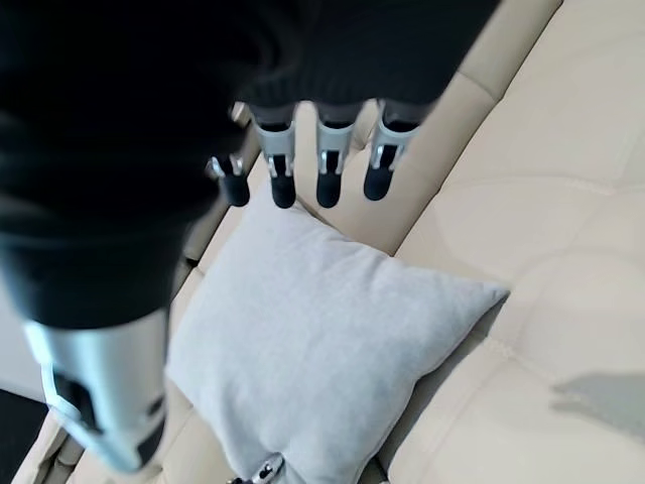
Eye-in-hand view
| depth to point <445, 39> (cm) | 7 |
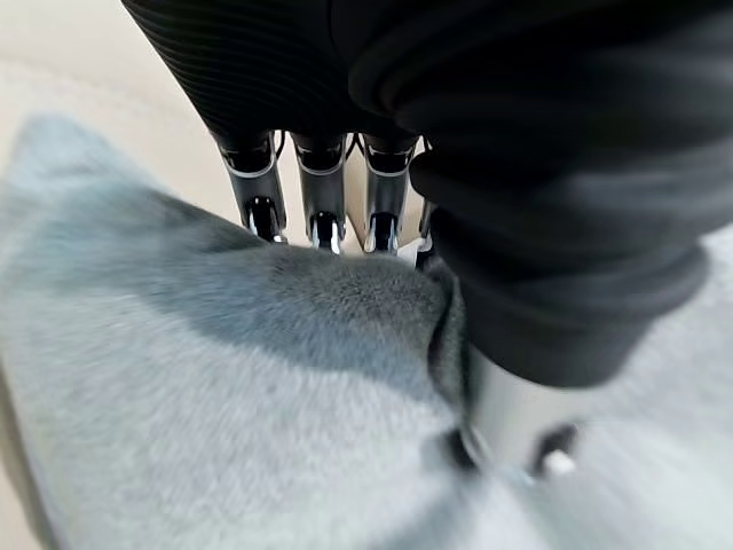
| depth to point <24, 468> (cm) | 9 |
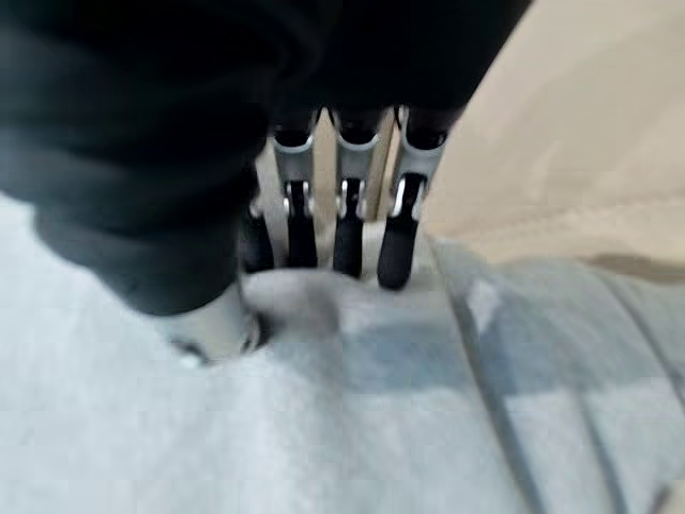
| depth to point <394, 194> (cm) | 12 |
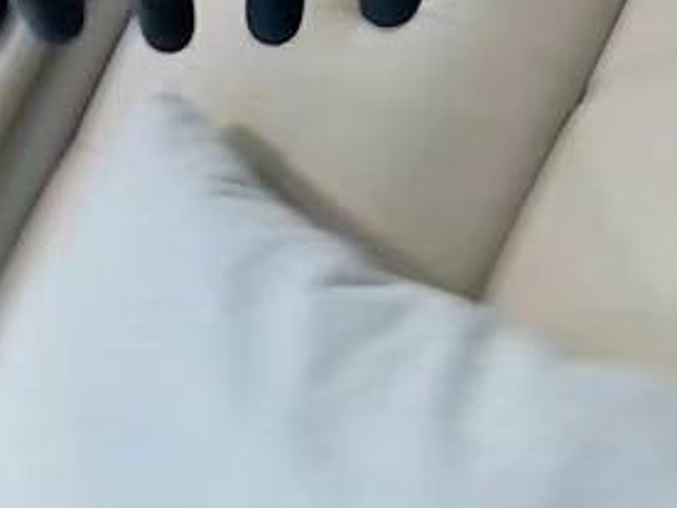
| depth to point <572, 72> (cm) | 51 |
